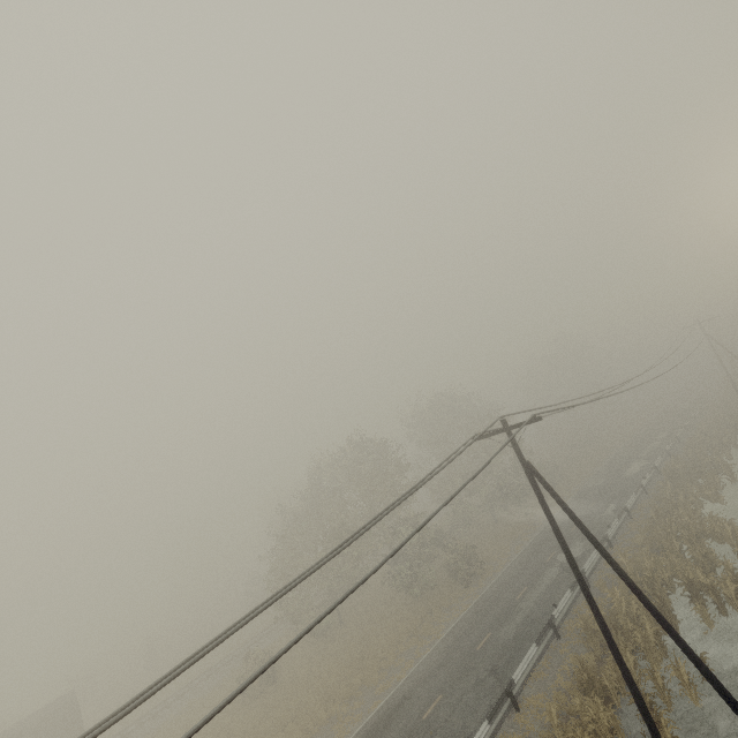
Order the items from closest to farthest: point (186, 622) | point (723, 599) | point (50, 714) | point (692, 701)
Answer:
1. point (692, 701)
2. point (723, 599)
3. point (50, 714)
4. point (186, 622)

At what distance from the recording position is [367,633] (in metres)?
30.1

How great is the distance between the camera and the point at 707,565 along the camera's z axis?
20.2m

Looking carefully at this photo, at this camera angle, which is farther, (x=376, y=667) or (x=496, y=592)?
(x=496, y=592)

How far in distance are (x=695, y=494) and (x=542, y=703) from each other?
68.2 feet

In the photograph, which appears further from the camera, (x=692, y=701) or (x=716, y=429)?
(x=716, y=429)

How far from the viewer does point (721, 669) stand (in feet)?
49.0

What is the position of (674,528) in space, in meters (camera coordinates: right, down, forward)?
(20.06, 10.50, 24.27)

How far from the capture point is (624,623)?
1747cm

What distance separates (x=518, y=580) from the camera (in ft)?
90.1

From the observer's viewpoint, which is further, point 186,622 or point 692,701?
point 186,622

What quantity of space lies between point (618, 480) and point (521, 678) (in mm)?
28322

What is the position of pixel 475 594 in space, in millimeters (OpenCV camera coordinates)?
(8329, 17603, 28812)

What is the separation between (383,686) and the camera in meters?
22.3

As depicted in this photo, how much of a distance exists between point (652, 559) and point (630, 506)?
12.3 m

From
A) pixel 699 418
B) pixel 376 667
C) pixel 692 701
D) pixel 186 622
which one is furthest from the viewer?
pixel 186 622
